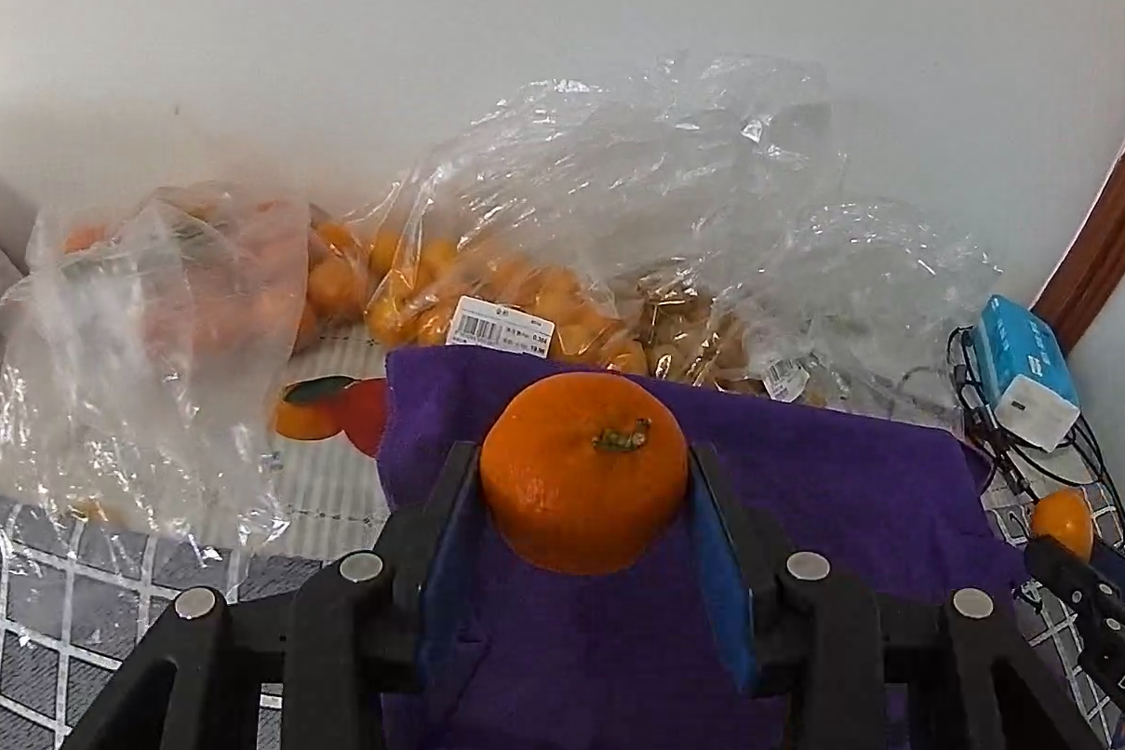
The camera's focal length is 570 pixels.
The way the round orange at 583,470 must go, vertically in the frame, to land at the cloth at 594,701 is down.
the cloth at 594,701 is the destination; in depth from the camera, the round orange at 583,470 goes farther
